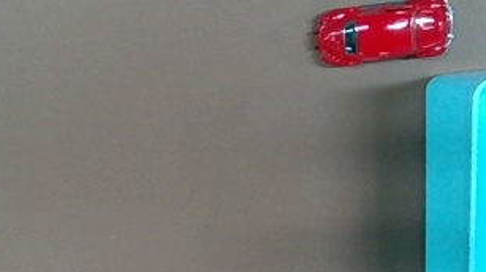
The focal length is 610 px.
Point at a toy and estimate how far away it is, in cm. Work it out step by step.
Pixel: (385, 30)
Edges: (316, 39), (451, 24)
Apparent span = sqrt((451 - 316)^2 + (39 - 24)^2) = 136 px
Actual span ≈ 10.9 cm
Distance = focal length * actual span / apparent span = 610 * 10.9 / 136 = 48.9 cm
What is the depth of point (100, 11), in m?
0.49
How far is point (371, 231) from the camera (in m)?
0.55
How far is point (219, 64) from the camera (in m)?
0.51
